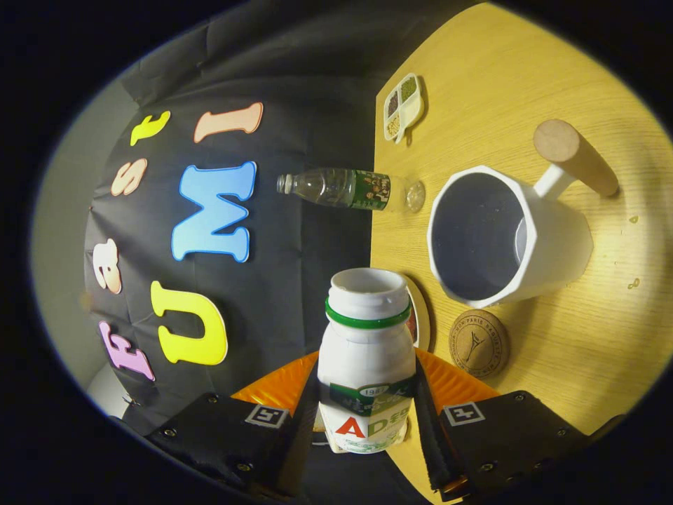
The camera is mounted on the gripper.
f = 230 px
**How far is the bottle at pixel column 366, row 365 from me, looking through this camera (centimetres)? Leave out the unit.**
9.4

**Next: point column 477, row 364 or point column 364, row 218, which is closer to the camera?**
point column 477, row 364

**Camera-to-point column 223, row 384 range (centimetres)? Leave out the unit.**
60.0

**140 centimeters — is point column 269, row 164 closer than that to the camera? Yes or no?**
Yes

